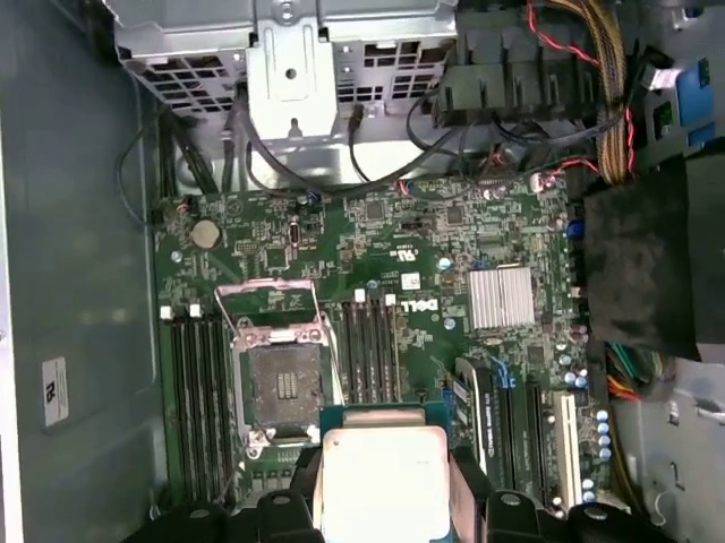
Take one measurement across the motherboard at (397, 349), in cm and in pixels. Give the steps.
True size ≈ 30.9 cm
Edges: (161, 362), (587, 340)
Size in pixels = √((587 - 161)² + (362 - 340)²) = 427 px
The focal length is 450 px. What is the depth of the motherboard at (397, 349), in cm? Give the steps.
Distance from the camera = focal length · true size / size in pixels = 450 · 30.9 / 427 = 32.6 cm
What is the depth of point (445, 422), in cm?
16.0
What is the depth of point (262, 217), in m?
0.330
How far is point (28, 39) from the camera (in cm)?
21.4
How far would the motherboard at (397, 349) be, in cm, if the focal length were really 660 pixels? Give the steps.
Distance from the camera = focal length · true size / size in pixels = 660 · 30.9 / 427 = 47.8 cm
